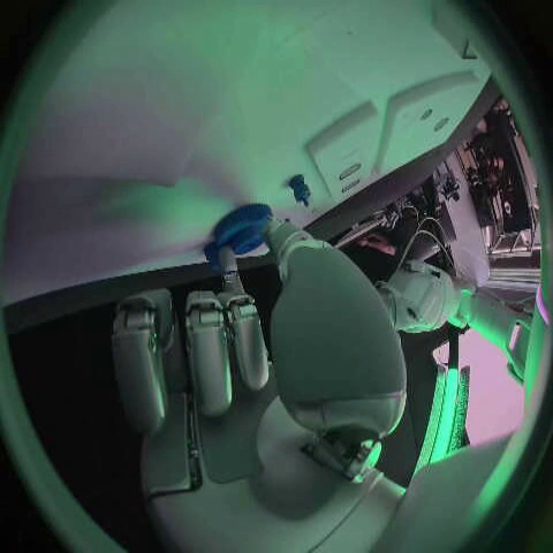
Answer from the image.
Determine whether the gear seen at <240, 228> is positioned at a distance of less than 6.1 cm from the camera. No.
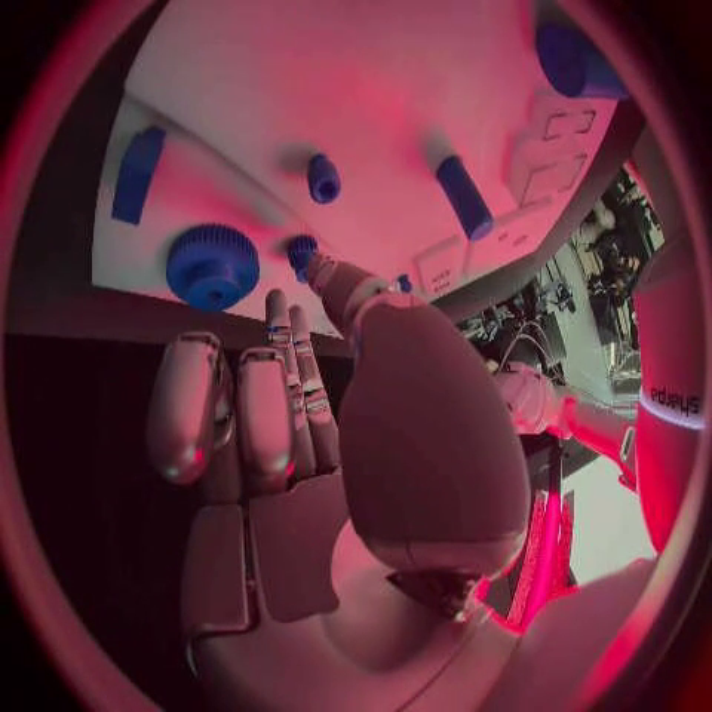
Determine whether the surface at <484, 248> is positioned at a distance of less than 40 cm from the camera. Yes.
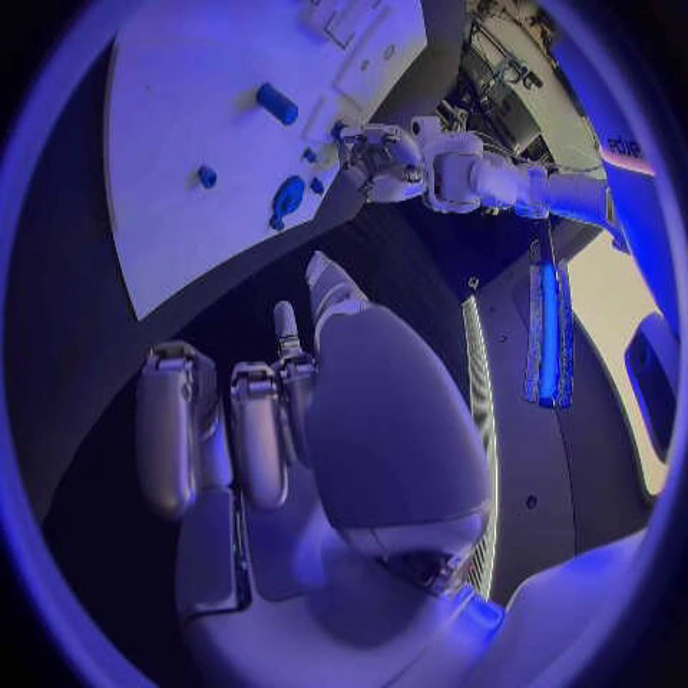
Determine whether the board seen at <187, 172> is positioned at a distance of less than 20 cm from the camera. Yes.
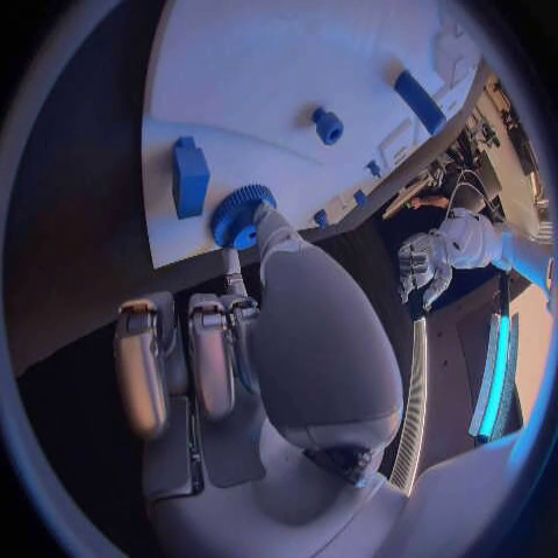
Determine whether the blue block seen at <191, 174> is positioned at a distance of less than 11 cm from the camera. Yes.
